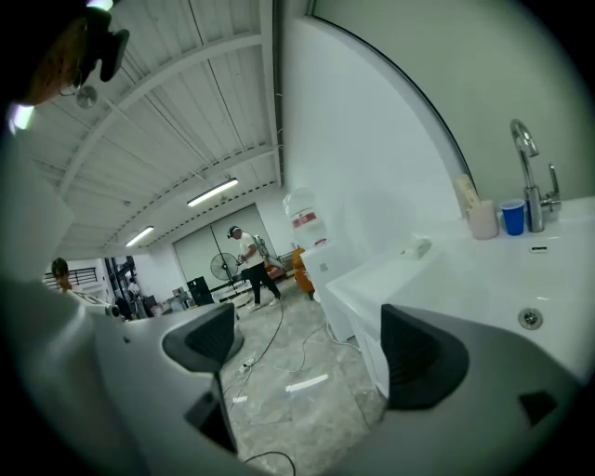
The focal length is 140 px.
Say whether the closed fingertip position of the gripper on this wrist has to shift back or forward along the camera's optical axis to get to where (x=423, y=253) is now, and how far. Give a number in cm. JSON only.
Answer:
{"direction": "forward", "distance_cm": 27.5}

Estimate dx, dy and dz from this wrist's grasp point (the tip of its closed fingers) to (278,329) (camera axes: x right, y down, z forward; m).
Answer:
(-0.271, 1.160, 1.509)

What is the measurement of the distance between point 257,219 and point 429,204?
14.891 ft

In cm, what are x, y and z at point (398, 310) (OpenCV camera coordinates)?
(5.3, 4.0, 6.1)

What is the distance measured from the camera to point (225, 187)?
9.079ft

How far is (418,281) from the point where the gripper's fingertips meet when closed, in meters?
0.363

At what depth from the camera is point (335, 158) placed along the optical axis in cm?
104.3

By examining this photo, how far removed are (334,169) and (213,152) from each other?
2.356 m

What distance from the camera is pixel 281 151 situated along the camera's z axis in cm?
284.0

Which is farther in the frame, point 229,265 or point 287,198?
point 229,265

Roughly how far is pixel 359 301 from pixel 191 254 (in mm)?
5690

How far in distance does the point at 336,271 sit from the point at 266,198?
403.6 centimetres

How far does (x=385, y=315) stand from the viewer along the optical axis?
69mm

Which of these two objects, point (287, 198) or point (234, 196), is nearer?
point (287, 198)

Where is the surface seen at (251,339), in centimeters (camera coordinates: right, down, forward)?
(-63.8, 136.5, 154.8)

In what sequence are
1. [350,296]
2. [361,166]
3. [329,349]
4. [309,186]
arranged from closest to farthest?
[350,296]
[361,166]
[329,349]
[309,186]

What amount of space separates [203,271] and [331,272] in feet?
16.582

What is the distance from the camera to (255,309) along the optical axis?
2602 mm

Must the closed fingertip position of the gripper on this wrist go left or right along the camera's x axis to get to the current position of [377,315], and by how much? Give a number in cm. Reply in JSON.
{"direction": "right", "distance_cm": 16.4}

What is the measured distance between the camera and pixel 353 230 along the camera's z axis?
4.028 feet

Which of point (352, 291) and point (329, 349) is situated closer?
point (352, 291)

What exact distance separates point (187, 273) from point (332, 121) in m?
5.983

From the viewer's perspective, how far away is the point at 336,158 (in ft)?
3.391

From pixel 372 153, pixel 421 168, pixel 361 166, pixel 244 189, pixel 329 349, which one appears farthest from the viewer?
pixel 244 189

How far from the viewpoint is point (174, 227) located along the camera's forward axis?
13.372 ft

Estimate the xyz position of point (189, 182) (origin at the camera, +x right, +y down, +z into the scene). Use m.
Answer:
(-2.334, -1.136, 2.397)

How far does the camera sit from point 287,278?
4.018m
